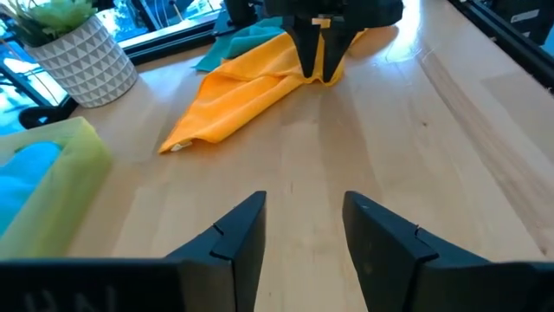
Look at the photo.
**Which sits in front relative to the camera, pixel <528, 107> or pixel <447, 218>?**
pixel <447, 218>

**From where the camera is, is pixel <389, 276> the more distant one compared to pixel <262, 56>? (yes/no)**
no

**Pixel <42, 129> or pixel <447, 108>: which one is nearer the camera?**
pixel <447, 108>

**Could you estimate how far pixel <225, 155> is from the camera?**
0.351 m

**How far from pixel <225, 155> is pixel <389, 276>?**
0.298 m

